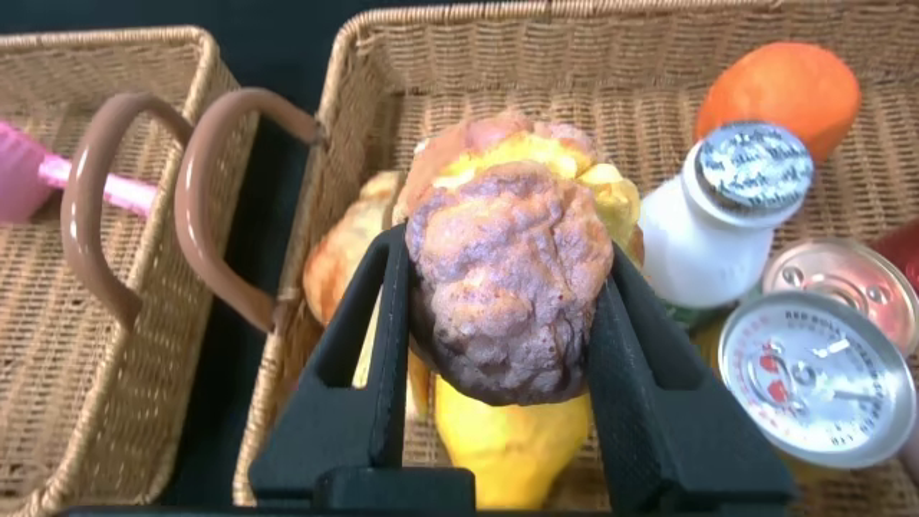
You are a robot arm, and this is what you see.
camera-to-knobbly round bun at <509, 243> distance: 9 centimeters.
the knobbly round bun at <509, 243> span across: 4 centimeters.
depth of the yellow fruit at <514, 444>: 19 centimeters.
distance from the knobbly round bun at <509, 243> to the yellow fruit at <514, 444>: 12 centimeters.
